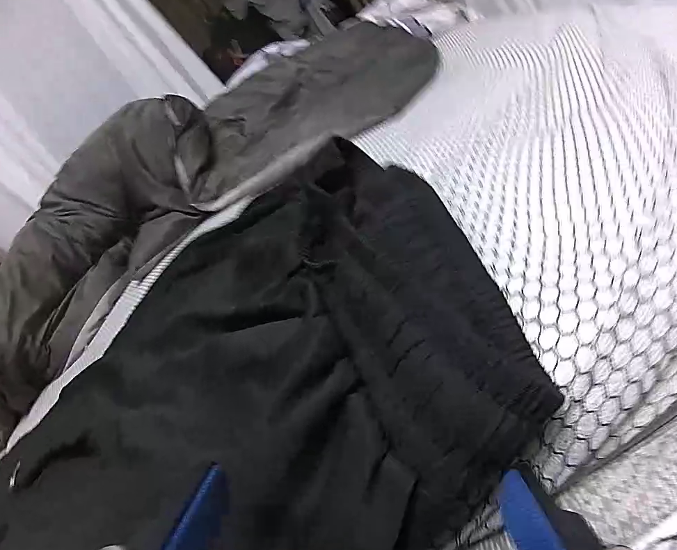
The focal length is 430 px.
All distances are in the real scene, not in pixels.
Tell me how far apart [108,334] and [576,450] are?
29.21 inches

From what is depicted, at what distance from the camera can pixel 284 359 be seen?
20.3 cm

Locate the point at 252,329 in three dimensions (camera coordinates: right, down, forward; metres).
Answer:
(-0.054, 0.033, 0.260)

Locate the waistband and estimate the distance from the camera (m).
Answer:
(441, 299), 0.173 m

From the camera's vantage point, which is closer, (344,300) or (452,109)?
(344,300)

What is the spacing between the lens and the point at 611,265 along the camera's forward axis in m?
0.149

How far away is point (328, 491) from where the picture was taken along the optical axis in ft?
0.460

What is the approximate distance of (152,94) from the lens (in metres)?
1.547

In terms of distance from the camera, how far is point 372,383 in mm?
160

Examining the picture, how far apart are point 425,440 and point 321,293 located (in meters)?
0.114

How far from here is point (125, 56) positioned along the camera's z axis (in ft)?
4.714

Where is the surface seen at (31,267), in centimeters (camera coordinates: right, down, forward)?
(-67.8, -5.1, 75.9)

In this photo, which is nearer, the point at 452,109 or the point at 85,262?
the point at 452,109

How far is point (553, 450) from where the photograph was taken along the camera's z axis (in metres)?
0.135

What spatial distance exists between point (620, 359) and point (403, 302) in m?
0.093

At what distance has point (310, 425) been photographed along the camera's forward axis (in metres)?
0.156

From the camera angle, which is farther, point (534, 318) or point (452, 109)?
point (452, 109)

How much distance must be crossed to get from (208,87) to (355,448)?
1.773 m
